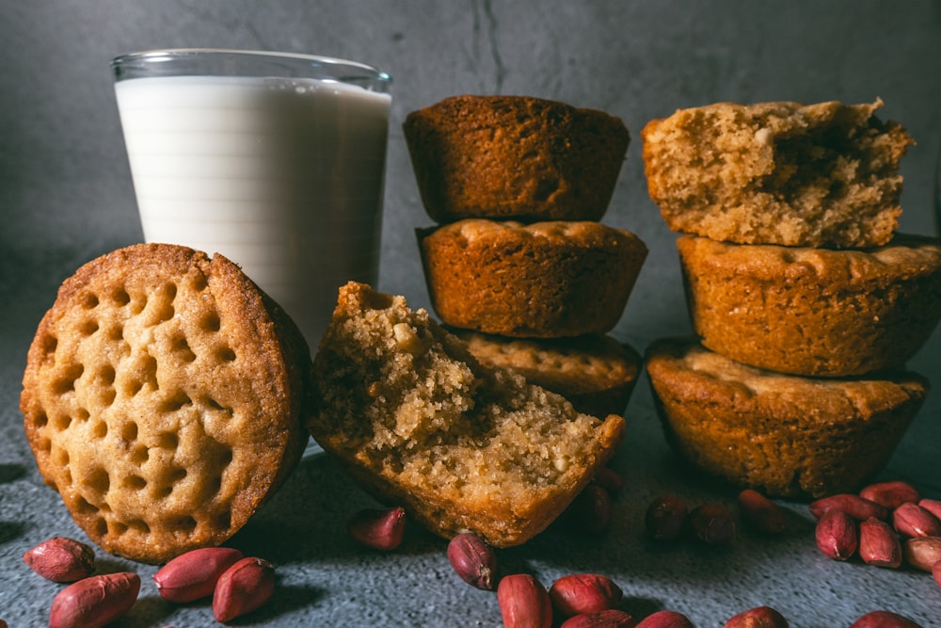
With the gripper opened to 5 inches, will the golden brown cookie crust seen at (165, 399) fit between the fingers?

Yes

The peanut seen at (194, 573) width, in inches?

Approx. 0.4 inches

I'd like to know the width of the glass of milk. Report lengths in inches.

Approx. 3.2 inches

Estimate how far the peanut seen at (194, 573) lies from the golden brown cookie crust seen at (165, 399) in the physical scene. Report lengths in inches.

Approx. 1.4 inches

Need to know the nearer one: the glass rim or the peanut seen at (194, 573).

The peanut

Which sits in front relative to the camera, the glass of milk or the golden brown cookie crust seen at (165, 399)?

The golden brown cookie crust

